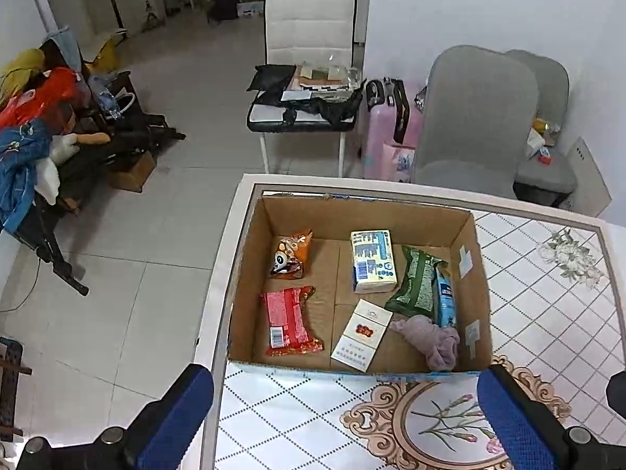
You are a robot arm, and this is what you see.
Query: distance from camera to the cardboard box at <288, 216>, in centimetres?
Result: 52 centimetres from the camera.
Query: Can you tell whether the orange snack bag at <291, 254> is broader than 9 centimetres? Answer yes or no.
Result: no
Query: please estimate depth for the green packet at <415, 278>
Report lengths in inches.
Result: Its depth is about 19 inches.
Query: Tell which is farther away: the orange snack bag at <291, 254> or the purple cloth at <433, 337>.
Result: It's the orange snack bag.
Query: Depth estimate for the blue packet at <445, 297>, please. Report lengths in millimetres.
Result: Roughly 492 millimetres.
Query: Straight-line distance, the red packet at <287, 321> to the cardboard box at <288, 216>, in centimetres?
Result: Just about 17 centimetres.
